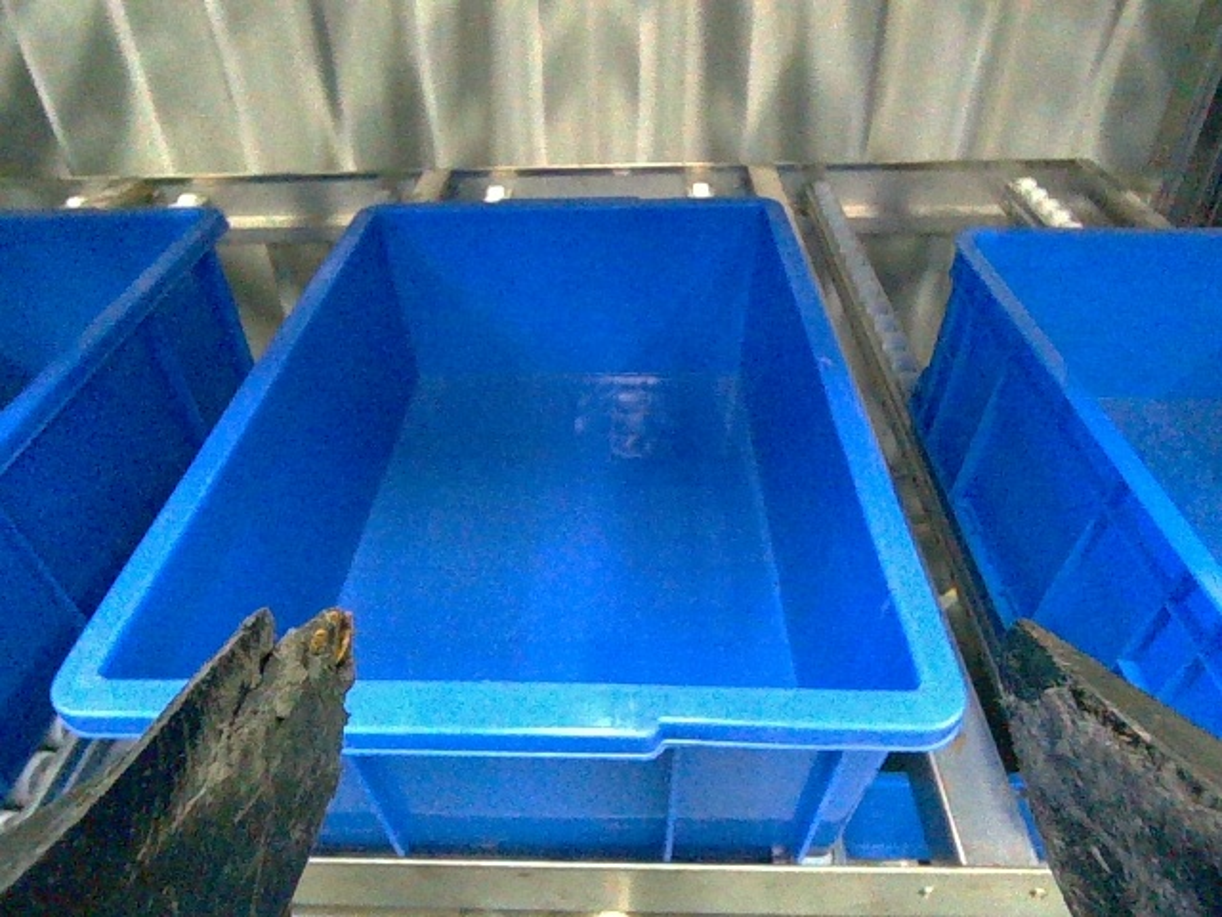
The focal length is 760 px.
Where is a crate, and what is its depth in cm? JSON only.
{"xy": [554, 438], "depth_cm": 69.0}
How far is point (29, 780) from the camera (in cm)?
41.9
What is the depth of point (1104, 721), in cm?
7.8
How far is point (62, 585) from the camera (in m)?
0.453
